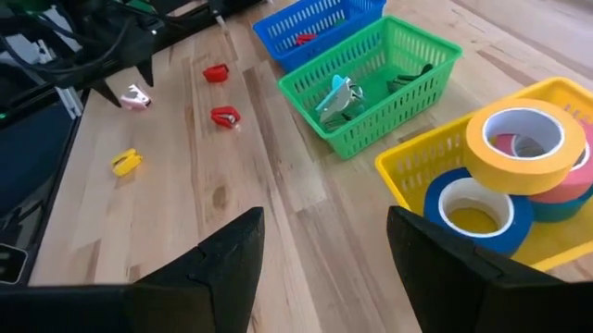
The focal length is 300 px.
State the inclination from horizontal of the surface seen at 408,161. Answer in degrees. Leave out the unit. 82
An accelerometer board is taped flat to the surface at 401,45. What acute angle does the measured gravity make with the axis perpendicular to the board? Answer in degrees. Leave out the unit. 81
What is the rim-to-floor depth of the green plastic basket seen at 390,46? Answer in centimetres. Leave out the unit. 5.4
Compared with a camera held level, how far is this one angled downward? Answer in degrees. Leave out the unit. 49
